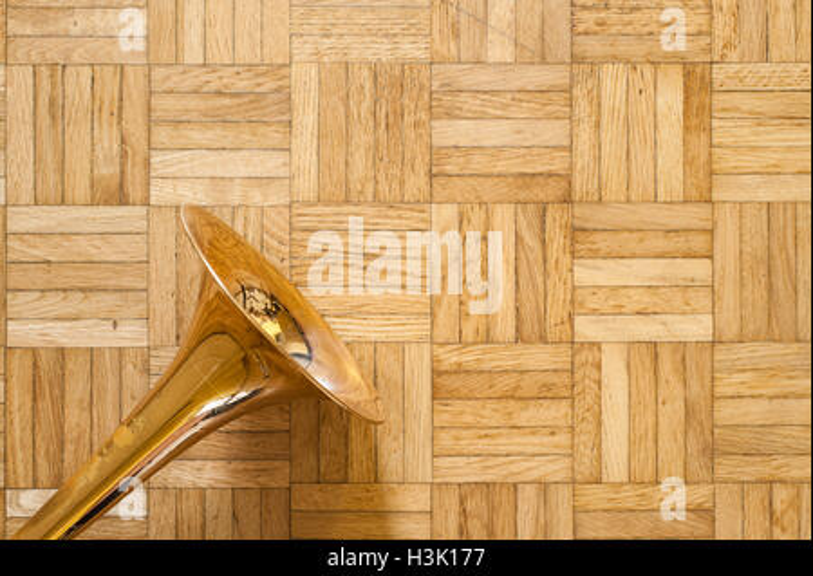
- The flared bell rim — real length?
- That's around 22.6 centimeters.
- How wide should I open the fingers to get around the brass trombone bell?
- Something like 20.2 centimeters.
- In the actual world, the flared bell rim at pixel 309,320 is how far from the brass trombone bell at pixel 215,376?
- Around 9.4 centimeters.
